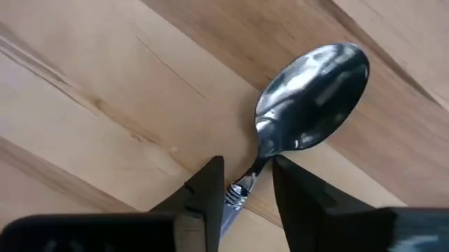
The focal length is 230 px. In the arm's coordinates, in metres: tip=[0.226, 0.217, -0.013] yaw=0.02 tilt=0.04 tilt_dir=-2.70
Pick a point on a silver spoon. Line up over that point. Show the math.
Silver spoon: pixel (309, 98)
Going straight down, the gripper lands at: (250, 164)
Offset right in the image ≈ 0.021 m
Offset up in the image ≈ 0.036 m
Image right, in the arm's axes = (cos(yaw), sin(yaw)) = (cos(0.02), sin(0.02)) = (1.000, 0.020)
Image up, in the arm's axes = (-sin(yaw), cos(yaw)) = (-0.020, 1.000)
Move = offset right × image right + offset up × image up = 0.021 × (1.000, 0.020) + 0.036 × (-0.020, 1.000) = (0.020, 0.036) m
New position = tip + move = (0.226, 0.217) + (0.020, 0.036) = (0.246, 0.253) m
Distance to move = √(0.020² + 0.036²) = 0.041 m
Lined up to begin with (within 0.02 m)? 0.041 ≥ 0.02, so no
